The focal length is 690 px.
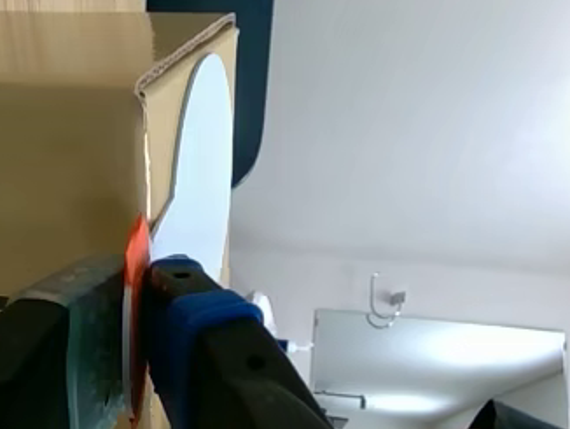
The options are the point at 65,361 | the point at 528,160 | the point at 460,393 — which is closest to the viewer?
the point at 65,361

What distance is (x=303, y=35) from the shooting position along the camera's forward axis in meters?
1.561

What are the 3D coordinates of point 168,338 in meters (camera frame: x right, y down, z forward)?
(-0.018, 0.020, 0.105)

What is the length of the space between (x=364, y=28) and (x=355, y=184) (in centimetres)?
71.4

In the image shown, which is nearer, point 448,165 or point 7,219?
point 7,219

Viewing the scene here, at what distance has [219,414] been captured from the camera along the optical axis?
0.089 m

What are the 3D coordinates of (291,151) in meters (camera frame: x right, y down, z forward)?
(0.013, -0.180, 2.018)

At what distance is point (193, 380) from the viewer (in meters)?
0.100

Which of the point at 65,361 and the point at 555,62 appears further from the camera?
the point at 555,62

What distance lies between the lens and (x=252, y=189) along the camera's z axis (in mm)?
2272

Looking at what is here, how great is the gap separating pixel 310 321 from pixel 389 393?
510 mm

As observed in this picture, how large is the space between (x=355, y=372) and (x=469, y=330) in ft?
1.620

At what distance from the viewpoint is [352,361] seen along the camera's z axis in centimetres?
283.8

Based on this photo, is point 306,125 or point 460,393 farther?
point 460,393

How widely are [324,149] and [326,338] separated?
105.6cm

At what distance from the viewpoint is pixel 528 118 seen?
1.778 metres

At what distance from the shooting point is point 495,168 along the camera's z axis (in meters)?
2.010

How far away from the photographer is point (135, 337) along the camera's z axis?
0.117 m

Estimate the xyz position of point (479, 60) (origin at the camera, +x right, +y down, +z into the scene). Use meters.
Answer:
(0.427, -0.338, 1.599)

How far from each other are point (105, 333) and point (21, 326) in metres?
0.019

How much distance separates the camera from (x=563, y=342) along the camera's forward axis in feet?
8.555

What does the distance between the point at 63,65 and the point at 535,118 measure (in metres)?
1.787

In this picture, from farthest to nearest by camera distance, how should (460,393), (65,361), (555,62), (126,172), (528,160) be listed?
(460,393), (528,160), (555,62), (126,172), (65,361)
